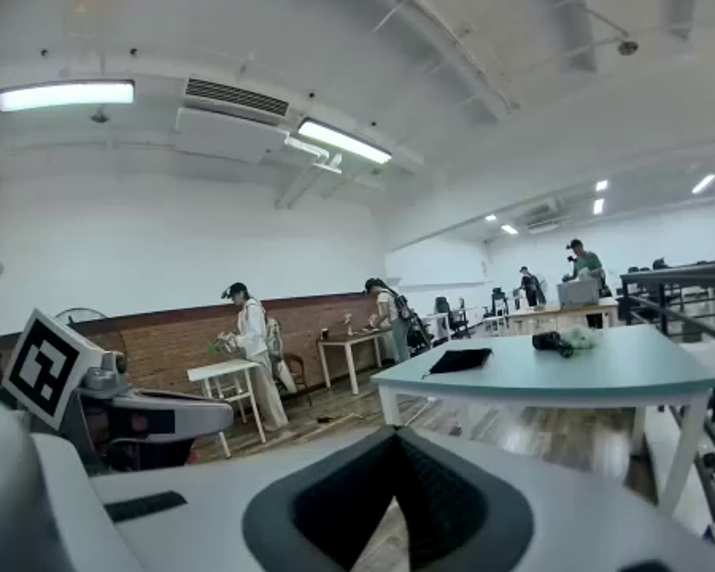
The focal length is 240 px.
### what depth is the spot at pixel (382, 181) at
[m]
Its depth is about 4.13m.

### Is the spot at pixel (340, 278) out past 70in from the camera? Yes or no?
Yes

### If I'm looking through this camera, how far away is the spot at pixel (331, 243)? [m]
Somewhere near 3.95m.

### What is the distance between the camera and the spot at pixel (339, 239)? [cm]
It's roughly 405cm from the lens.

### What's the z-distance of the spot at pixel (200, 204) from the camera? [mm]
2934mm from the camera.

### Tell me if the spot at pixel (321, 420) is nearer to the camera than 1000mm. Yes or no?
No

